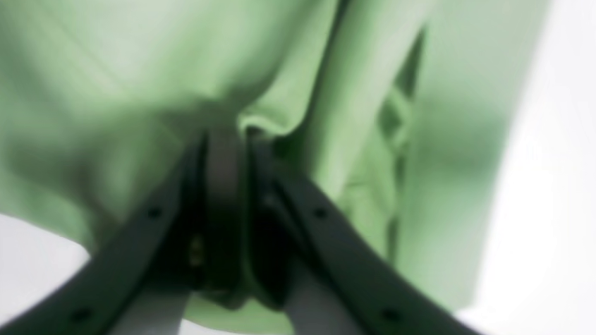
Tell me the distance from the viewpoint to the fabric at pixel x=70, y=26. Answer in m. 0.12 m, roughly.
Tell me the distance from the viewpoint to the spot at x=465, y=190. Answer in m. 0.16 m, roughly.
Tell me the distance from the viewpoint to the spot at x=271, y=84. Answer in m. 0.13 m, roughly.
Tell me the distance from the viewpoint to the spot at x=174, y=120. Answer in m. 0.13 m, roughly.
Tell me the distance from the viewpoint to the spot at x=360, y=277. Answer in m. 0.07 m, roughly.
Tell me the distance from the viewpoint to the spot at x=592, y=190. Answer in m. 0.20 m, roughly.
